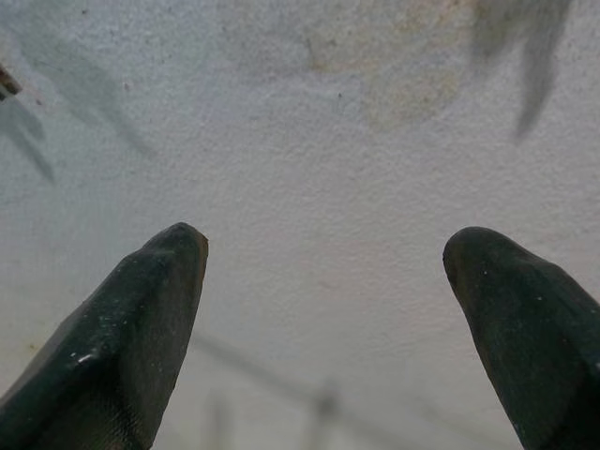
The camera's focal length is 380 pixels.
Q: I'd like the distance from the camera to the spot at column 456, row 427. No need to be exact.
A: 11 inches
Q: How far off is the spot at column 128, row 283 from whoever took this picture? No need to be exact.
A: 3 inches
Q: What's the camera's distance to the spot at column 413, row 365? No need to be exact.
A: 9 inches
Q: From where the camera is, is the spot at column 415, row 74 the more distant one compared to the spot at column 532, row 323? (Y/N)
A: Y
Q: Estimate the distance from the camera to the spot at column 156, row 287. No need to be exact.
A: 3 inches
Q: How far is the spot at column 413, row 365 from the spot at column 532, row 323? No need to be exact.
A: 7 inches
Q: Checking: how far is the spot at column 349, row 153 from my camera right now? No need to be exact.
A: 6 inches
